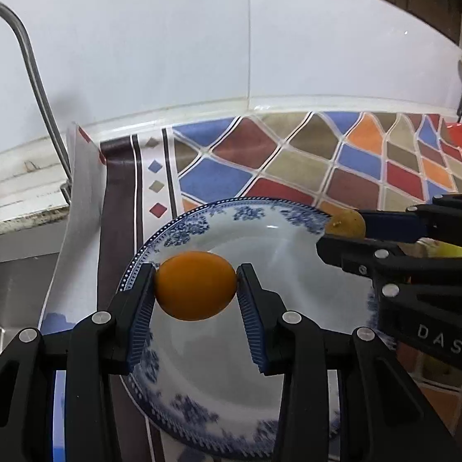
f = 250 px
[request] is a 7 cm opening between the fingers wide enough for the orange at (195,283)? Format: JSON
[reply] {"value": true}
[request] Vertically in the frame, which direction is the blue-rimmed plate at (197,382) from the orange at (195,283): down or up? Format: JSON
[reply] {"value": "down"}
